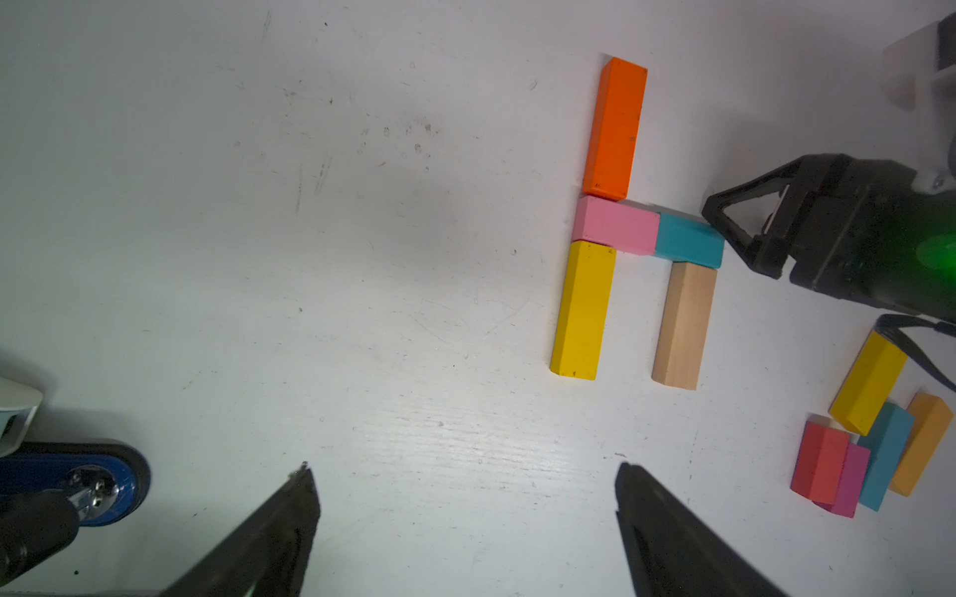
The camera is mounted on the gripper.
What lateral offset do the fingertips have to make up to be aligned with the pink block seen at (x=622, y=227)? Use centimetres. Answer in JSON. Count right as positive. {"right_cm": 10.4}
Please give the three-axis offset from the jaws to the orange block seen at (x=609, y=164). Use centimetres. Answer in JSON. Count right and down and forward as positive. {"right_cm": 9.3, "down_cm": -5.9, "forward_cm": 18.2}
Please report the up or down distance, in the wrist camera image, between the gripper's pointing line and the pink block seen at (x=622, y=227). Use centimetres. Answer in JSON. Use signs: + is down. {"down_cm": -2.2}
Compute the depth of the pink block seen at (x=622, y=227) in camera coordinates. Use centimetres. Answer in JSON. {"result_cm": 23.4}
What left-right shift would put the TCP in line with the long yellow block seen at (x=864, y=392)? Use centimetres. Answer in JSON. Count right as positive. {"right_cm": 33.7}
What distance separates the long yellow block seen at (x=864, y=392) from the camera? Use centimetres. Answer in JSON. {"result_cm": 28.8}
